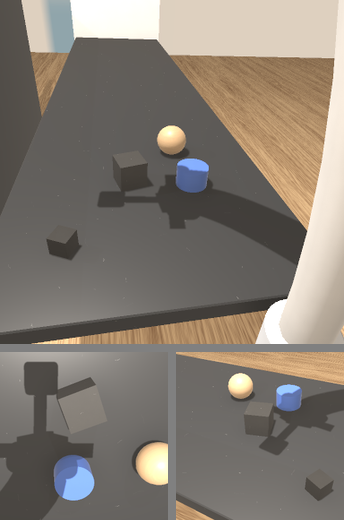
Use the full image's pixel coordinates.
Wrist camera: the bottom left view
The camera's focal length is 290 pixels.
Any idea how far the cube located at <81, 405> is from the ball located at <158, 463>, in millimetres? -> 143
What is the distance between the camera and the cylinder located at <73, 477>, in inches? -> 17.6
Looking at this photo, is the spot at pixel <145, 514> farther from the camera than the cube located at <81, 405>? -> yes
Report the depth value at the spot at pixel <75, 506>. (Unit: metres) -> 0.518
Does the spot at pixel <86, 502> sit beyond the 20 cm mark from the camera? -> yes
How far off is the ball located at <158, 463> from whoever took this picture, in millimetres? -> 431
